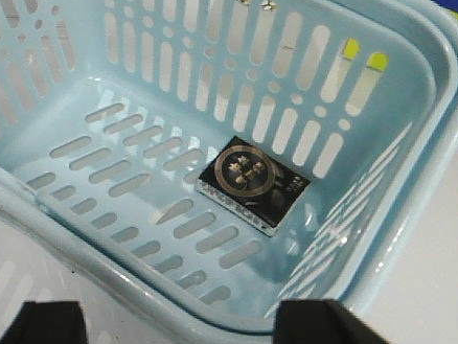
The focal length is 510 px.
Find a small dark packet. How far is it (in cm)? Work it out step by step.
Pixel: (247, 181)
Endpoints: (214, 160), (288, 208)
Size in the image = √((288 - 214)² + (208 - 160)²) = 88 px
True size ≈ 7.1 cm
Distance = focal length · true size / size in the image = 510 · 7.1 / 88 = 41.1 cm
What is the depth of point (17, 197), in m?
0.225
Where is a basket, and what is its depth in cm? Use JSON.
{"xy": [74, 91], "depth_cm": 47.5}
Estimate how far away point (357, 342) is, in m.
0.092
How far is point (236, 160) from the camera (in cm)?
41.9
